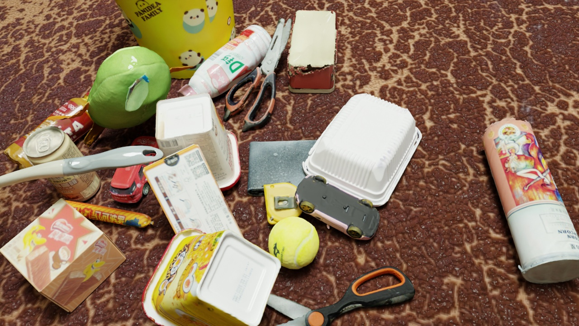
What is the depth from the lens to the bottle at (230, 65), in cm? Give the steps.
Edge pixels: (184, 95), (266, 31)
Real size across the view ≈ 18.8 cm
Apparent size = √((266 − 184)² + (95 − 31)²) = 104 px
Focal length ≈ 420 px
Distance from the camera = focal length × real size / apparent size = 420 × 18.8 / 104 = 75.9 cm
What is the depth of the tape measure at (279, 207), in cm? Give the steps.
Edge pixels: (269, 183), (274, 224)
Real size across the view ≈ 5.7 cm
Apparent size = √((274 − 269)² + (224 − 183)²) = 41 px
Distance from the camera = focal length × real size / apparent size = 420 × 5.7 / 41 = 58.4 cm
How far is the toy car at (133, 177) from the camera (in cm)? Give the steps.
Edge pixels: (142, 136), (127, 203)
Real size across the view ≈ 10.6 cm
Apparent size = √((142 − 127)² + (203 − 136)²) = 69 px
Distance from the camera = focal length × real size / apparent size = 420 × 10.6 / 69 = 64.5 cm
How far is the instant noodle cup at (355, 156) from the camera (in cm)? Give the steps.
Edge pixels: (390, 102), (342, 190)
Real size across the view ≈ 15.0 cm
Apparent size = √((390 − 342)² + (190 − 102)²) = 100 px
Distance from the camera = focal length × real size / apparent size = 420 × 15.0 / 100 = 63.0 cm
